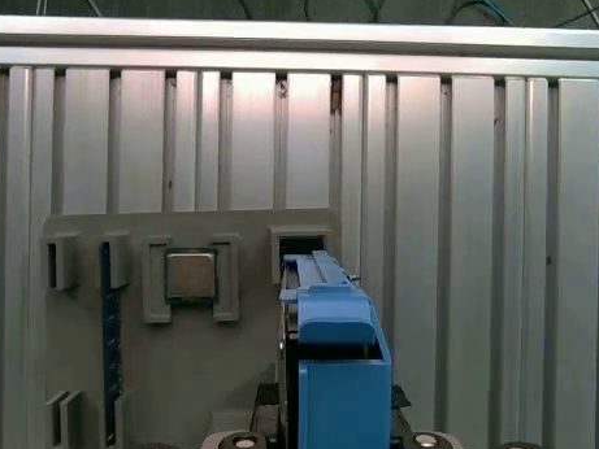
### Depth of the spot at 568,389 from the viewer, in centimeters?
Roughly 38.2 cm

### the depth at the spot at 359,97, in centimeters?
Roughly 37.3 cm

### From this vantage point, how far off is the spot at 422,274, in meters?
Roughly 0.377 m

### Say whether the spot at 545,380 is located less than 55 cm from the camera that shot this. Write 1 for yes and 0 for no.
1

